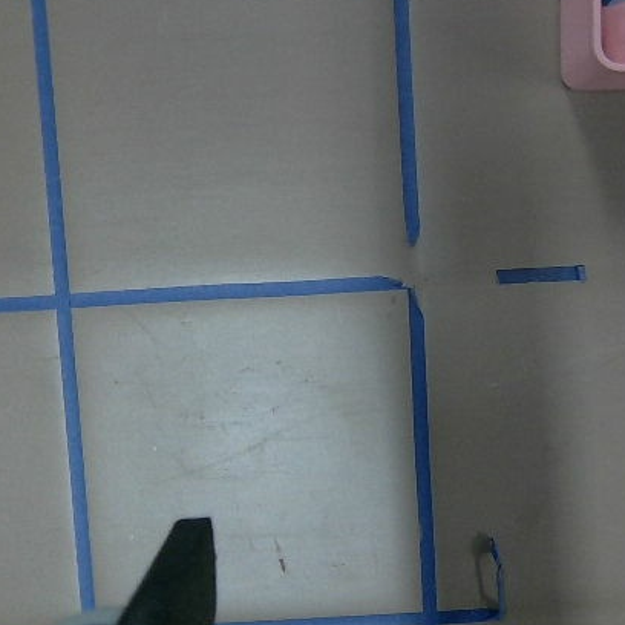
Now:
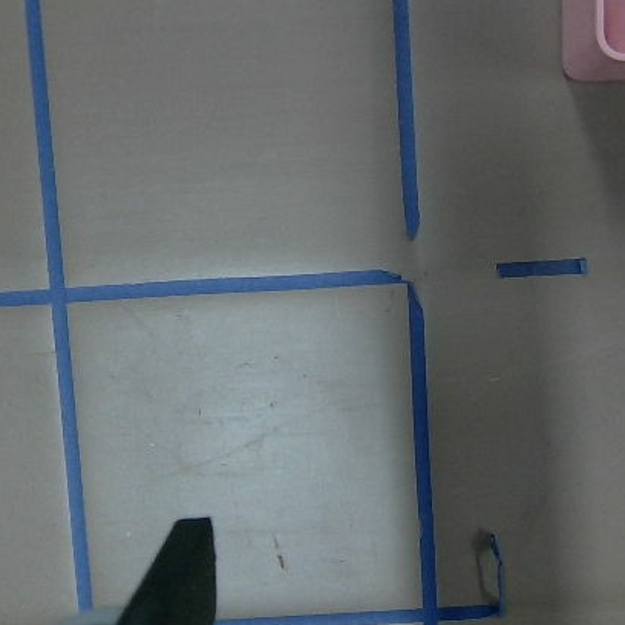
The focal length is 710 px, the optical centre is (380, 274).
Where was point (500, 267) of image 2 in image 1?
[499, 273]
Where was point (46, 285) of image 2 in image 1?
[51, 291]
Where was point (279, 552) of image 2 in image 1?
[280, 555]
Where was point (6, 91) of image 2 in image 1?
[13, 99]
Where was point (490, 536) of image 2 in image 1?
[490, 540]
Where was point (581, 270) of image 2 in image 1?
[579, 276]
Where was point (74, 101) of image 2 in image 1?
[79, 110]
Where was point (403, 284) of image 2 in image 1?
[404, 290]
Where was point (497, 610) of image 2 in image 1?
[496, 613]
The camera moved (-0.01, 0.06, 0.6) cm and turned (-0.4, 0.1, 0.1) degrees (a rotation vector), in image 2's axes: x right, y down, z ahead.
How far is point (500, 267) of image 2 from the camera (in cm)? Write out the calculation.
In image 1: (499, 273)
Lens distortion: small
With the camera's turn undone = (499, 273) rotated by (0.4, -0.1, -0.1) degrees = (498, 268)
Disparity in x = 498 − 500 = -2 px, too small to triangulate
Depth ≈ 47.9 cm
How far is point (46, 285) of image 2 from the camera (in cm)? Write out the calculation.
In image 1: (51, 291)
Lens distortion: small
With the camera's turn undone = (51, 291) rotated by (0.4, -0.1, -0.1) degrees = (50, 287)
Disparity in x = 50 − 46 = 4 px, too small to triangulate
Depth ≈ 47.9 cm
